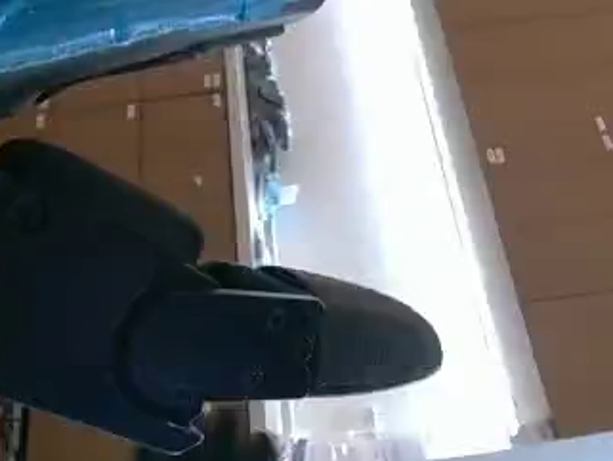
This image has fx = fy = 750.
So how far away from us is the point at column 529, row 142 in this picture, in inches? 85.8 inches
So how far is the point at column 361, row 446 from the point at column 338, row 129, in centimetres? 104.5 centimetres
